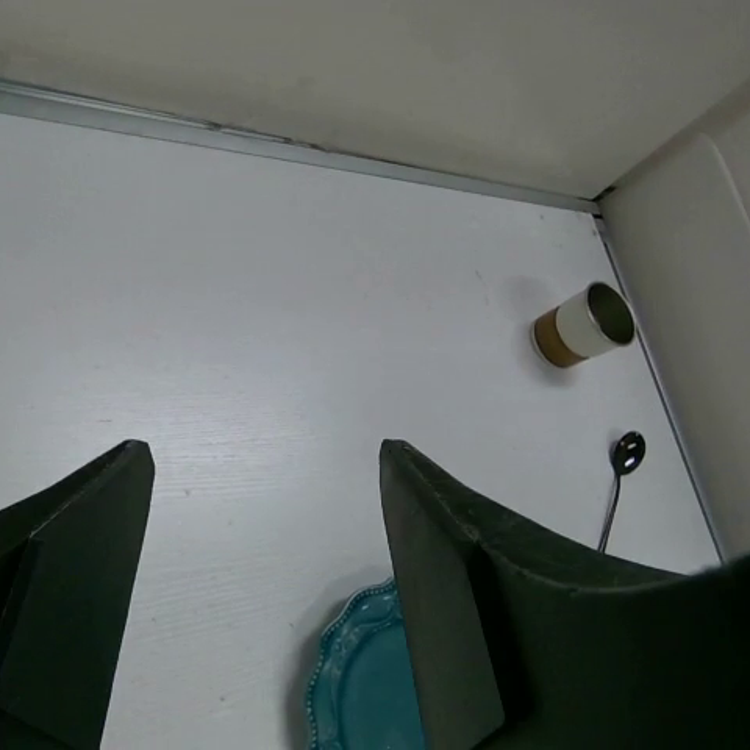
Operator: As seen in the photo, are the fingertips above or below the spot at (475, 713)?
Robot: The fingertips appear above the spot at (475, 713) in the photo.
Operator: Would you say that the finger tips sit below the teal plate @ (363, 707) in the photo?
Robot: No.
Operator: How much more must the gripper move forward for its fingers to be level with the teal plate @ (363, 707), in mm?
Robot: Looks like 18 millimeters.
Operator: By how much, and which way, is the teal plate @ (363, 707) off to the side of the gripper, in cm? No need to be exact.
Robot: 7 centimeters to the right, more or less.
